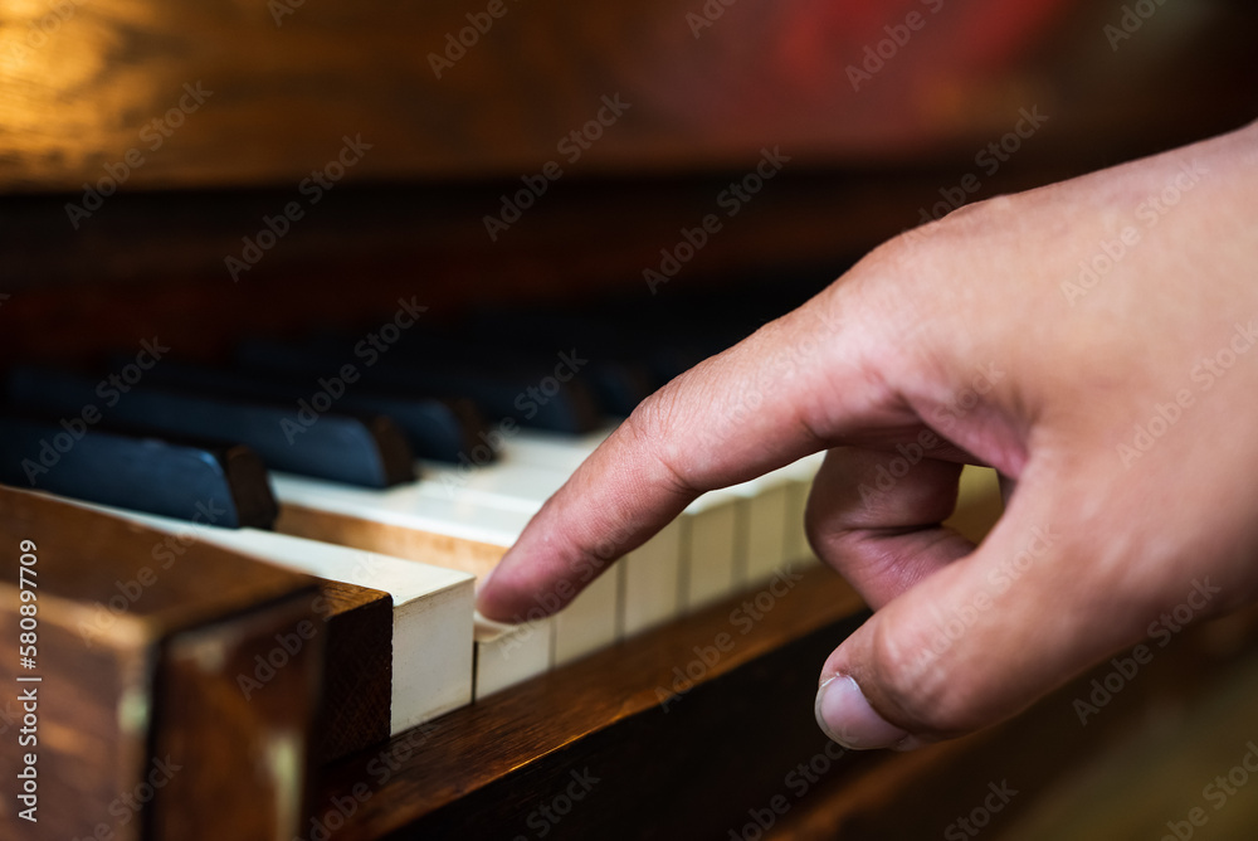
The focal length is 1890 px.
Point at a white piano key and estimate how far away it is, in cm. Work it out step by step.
Location: (410, 593)
Opposite edges: (89, 506), (471, 665)
Size in pixels = √((471 − 89)² + (665 − 506)²) = 414 px
True size ≈ 6.4 cm
Depth = focal length × true size ÷ size in pixels = 1890 × 6.4 ÷ 414 = 29.2 cm
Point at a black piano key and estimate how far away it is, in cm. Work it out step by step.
Location: (450, 378)
Opposite edges: (237, 348), (596, 408)
Size in pixels = √((596 − 237)² + (408 − 348)²) = 364 px
True size ≈ 8.2 cm
Depth = focal length × true size ÷ size in pixels = 1890 × 8.2 ÷ 364 = 42.6 cm
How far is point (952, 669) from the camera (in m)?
0.24
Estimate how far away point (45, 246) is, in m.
0.38
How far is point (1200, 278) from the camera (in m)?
0.24
